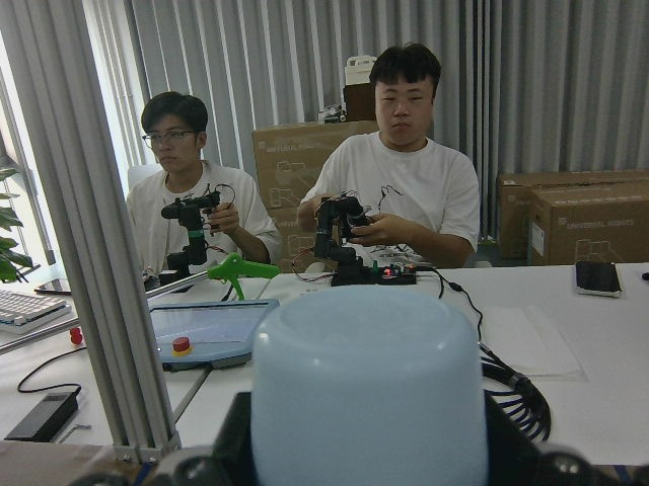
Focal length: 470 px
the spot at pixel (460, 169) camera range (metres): 1.420
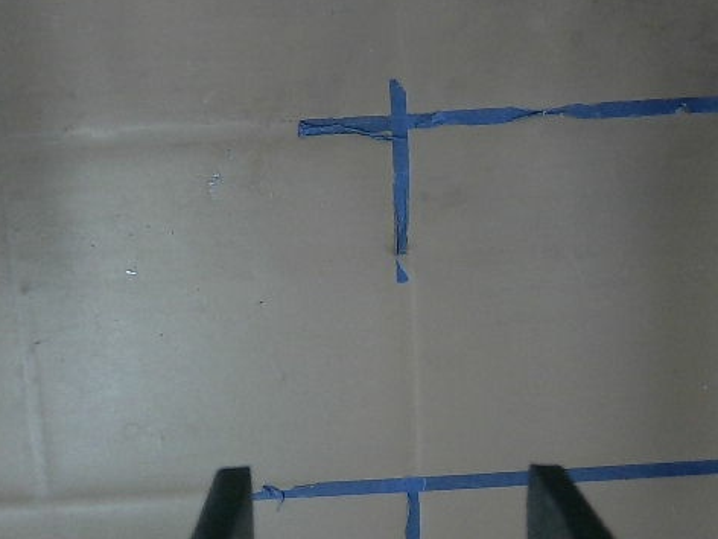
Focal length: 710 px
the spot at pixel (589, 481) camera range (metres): 0.487
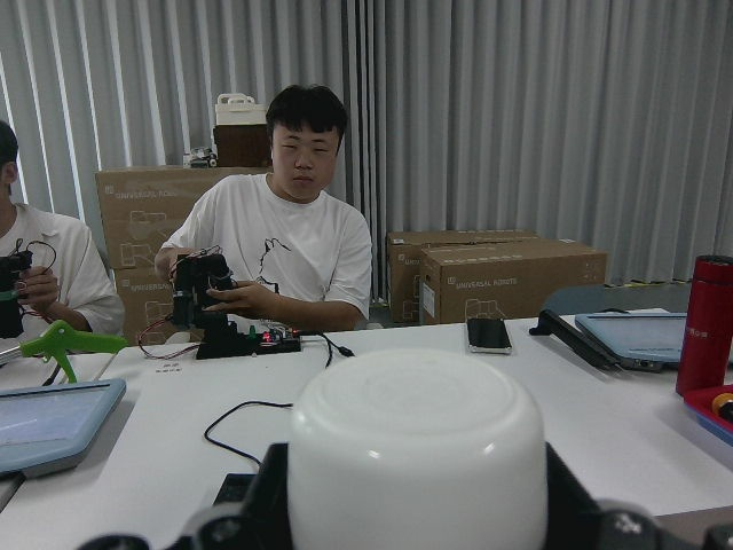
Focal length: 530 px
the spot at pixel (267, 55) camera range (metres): 2.995
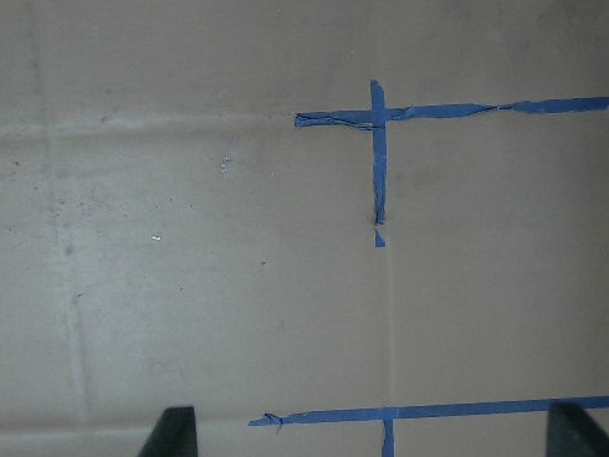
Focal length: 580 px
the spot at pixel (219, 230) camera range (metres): 0.452
